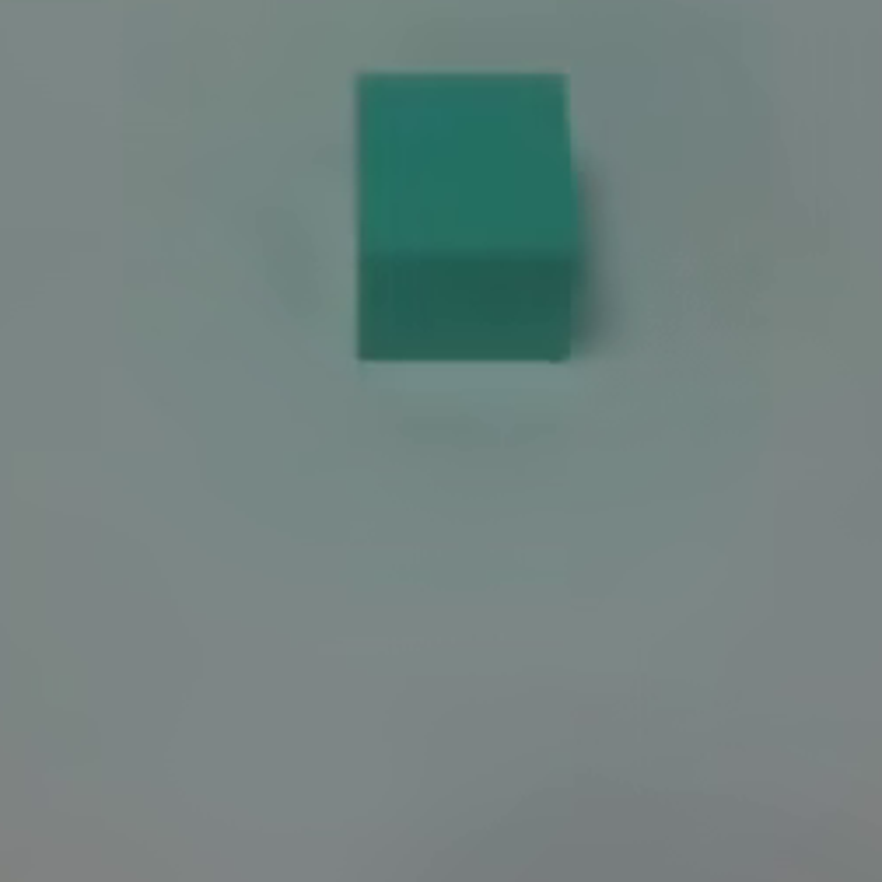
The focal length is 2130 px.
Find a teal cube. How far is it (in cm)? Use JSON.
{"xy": [470, 208], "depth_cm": 38.5}
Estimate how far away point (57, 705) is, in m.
0.363
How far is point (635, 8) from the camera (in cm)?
46.2
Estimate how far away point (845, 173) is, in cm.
43.6
